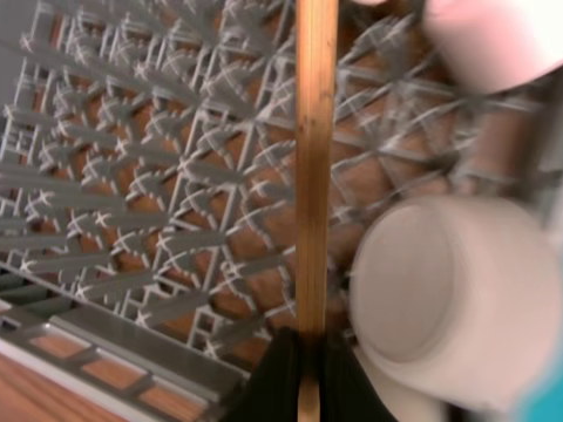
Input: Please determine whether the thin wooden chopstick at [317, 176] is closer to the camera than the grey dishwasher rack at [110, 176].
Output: yep
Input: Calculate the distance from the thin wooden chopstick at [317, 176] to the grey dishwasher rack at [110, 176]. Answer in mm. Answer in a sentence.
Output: A straight line from the thin wooden chopstick at [317, 176] to the grey dishwasher rack at [110, 176] would be 323 mm long.
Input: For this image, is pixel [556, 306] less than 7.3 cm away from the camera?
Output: nope
